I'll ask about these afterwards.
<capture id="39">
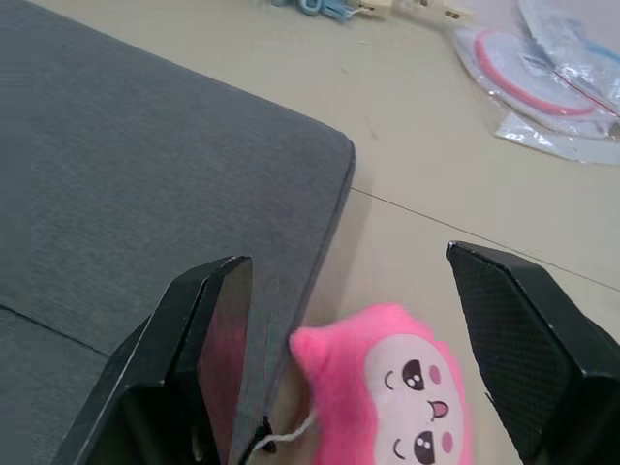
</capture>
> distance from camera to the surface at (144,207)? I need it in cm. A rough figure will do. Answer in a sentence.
From the viewpoint of this photo, the surface at (144,207) is 21 cm away.
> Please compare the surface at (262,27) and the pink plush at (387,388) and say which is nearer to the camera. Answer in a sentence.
Looking at the surface at (262,27) and the pink plush at (387,388), the camera sits closer to the pink plush at (387,388).
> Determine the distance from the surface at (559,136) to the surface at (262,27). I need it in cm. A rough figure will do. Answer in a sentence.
distance from the surface at (559,136) to the surface at (262,27) is roughly 36 cm
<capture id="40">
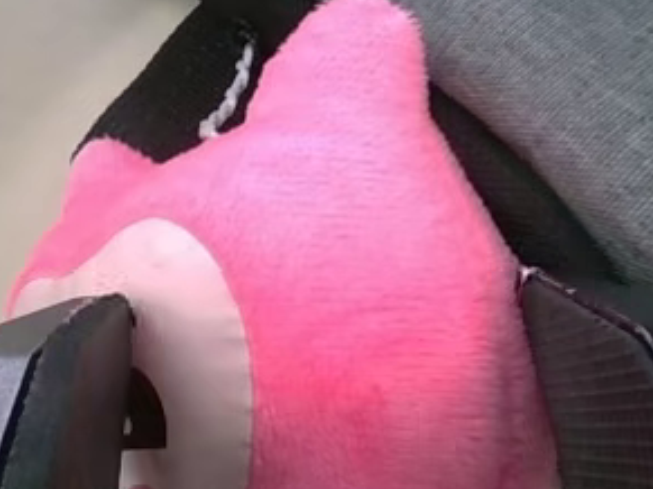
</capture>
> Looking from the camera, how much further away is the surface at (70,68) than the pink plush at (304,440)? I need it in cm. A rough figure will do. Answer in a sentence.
Taking the pink plush at (304,440) as the reference, the surface at (70,68) is farther away by 11 cm.
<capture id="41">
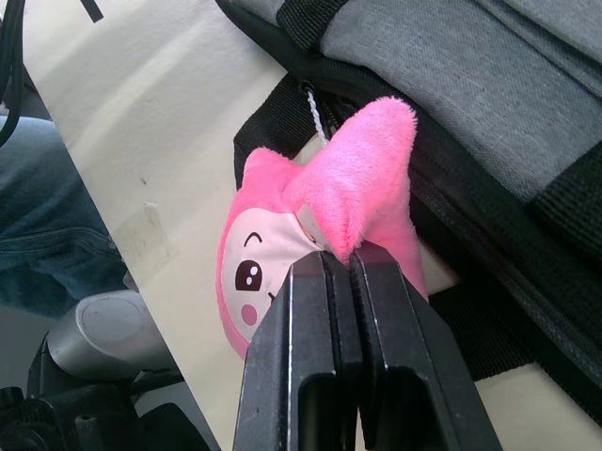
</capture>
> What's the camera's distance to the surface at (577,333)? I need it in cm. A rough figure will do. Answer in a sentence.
In camera coordinates, the surface at (577,333) has a depth of 10 cm.
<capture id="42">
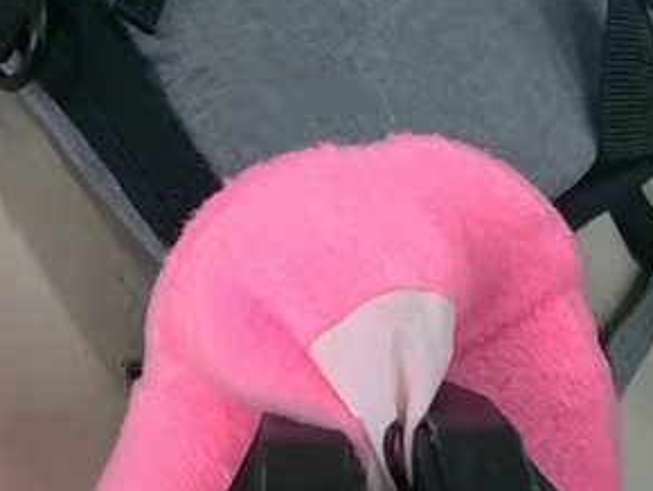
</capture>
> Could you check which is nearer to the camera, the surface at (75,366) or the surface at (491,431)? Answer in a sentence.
Comparing the surface at (75,366) with the surface at (491,431), the nearer to the camera is the surface at (491,431).
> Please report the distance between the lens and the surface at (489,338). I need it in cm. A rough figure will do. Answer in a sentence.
The surface at (489,338) appears at a camera distance of 10 cm.
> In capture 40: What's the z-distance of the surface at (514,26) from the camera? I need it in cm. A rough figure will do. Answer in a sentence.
Relative to the camera, the surface at (514,26) sits at a depth of 11 cm.
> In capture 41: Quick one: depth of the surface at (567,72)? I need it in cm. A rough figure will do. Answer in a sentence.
The distance from the camera to the surface at (567,72) is 10 cm.
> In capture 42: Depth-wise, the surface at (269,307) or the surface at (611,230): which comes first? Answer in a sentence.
Of the surface at (611,230) and the surface at (269,307), the one nearer the lens is the surface at (269,307).
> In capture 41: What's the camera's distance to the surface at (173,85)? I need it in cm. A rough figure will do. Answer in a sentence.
The distance from the camera to the surface at (173,85) is 23 cm.
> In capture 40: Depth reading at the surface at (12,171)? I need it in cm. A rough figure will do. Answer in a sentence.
The camera is separated from the surface at (12,171) by 20 cm.
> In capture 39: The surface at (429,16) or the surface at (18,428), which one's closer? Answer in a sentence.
Checking the surface at (18,428) against the surface at (429,16), the one with less depth is the surface at (18,428).
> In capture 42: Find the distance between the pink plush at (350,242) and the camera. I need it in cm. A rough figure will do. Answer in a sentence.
The pink plush at (350,242) lies at roughly 9 cm from the camera.
